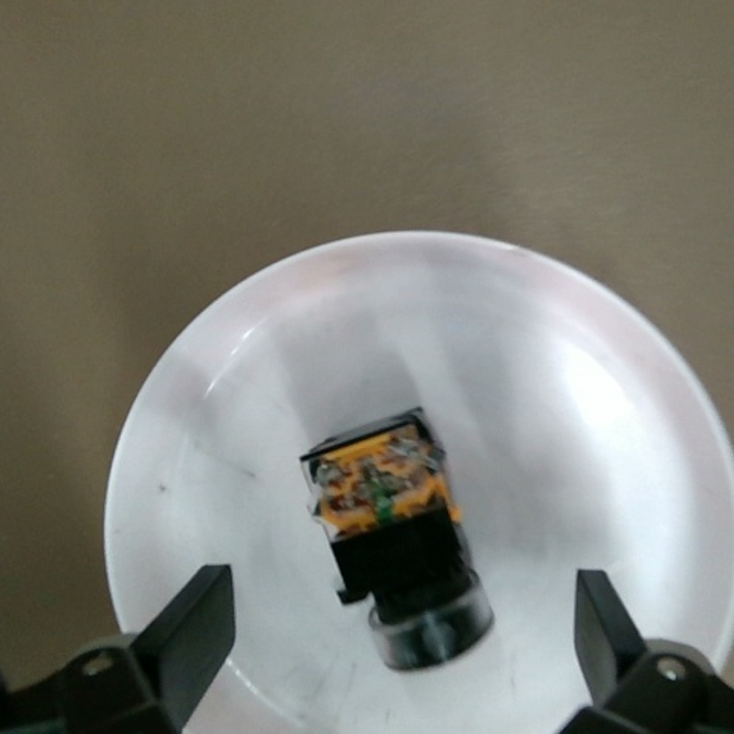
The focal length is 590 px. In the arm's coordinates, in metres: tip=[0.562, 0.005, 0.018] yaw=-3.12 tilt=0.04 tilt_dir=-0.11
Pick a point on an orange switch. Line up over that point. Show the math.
Orange switch: pixel (392, 513)
Spot straight below the gripper: (409, 584)
Gap right in the image ≈ -0.004 m
Gap up in the image ≈ 0.022 m
Image right, in the arm's axes = (cos(yaw), sin(yaw)) = (cos(-3.12), sin(-3.12)) = (-1.000, -0.022)
Image up, in the arm's axes = (-sin(yaw), cos(yaw)) = (0.022, -1.000)
Move = gap right × image right + gap up × image up = -0.004 × (-1.000, -0.022) + 0.022 × (0.022, -1.000) = (0.004, -0.022) m
Goal = tip + move = (0.562, 0.005) + (0.004, -0.022) = (0.566, -0.017) m
Length of the move = √(0.004² + (-0.022)²) = 0.022 m
Lined up before moving (within 0.02 m)? 0.022 ≥ 0.02, so no
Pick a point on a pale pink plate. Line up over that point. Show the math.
Pale pink plate: pixel (598, 413)
Spot straight below the gripper: (409, 584)
Gap right in the image ≈ 0.055 m
Gap up in the image ≈ 0.045 m
Image right, in the arm's axes = (cos(yaw), sin(yaw)) = (cos(-3.12), sin(-3.12)) = (-1.000, -0.022)
Image up, in the arm's axes = (-sin(yaw), cos(yaw)) = (0.022, -1.000)
Move = gap right × image right + gap up × image up = 0.055 × (-1.000, -0.022) + 0.045 × (0.022, -1.000) = (-0.054, -0.046) m
Goal = tip + move = (0.562, 0.005) + (-0.054, -0.046) = (0.508, -0.041) m
Length of the move = √((-0.054)² + (-0.046)²) = 0.071 m
Lined up before moving (within 0.02 m)? 0.071 ≥ 0.02, so no
